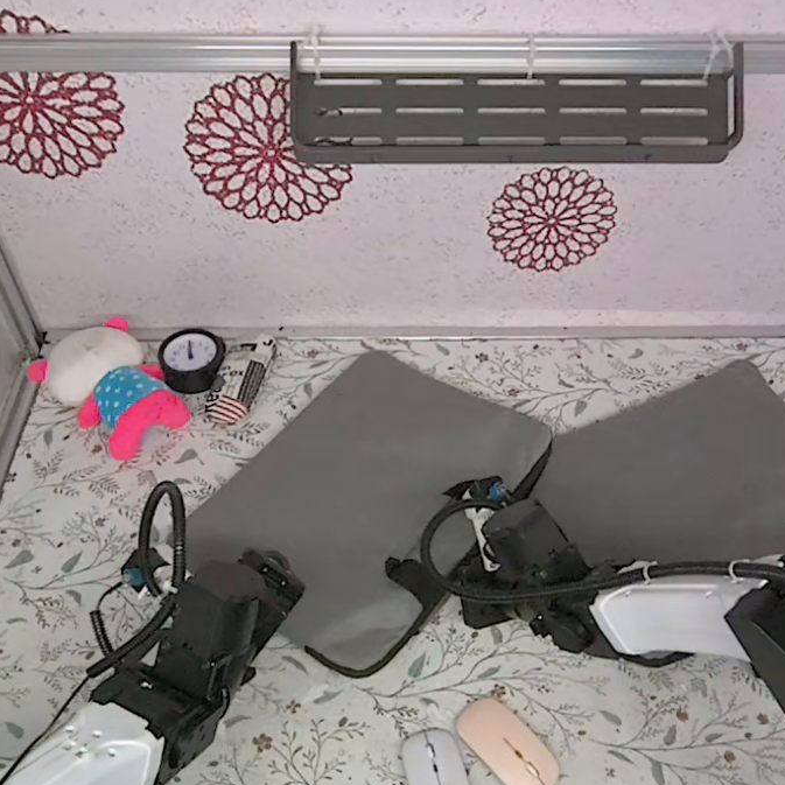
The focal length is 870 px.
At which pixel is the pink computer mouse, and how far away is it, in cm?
(503, 743), 85.0 cm
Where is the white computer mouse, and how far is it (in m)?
(440, 780), 0.827 m
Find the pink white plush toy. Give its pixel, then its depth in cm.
(102, 370), 110.1 cm
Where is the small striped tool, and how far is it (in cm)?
(230, 406), 111.4 cm
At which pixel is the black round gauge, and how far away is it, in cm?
(191, 357), 117.7 cm
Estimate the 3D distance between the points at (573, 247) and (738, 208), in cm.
21.6
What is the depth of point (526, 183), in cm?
110.3
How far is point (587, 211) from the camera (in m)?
1.139
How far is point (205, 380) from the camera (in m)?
1.152
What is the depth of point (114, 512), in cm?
104.8
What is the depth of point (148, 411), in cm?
106.7
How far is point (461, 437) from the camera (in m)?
1.099
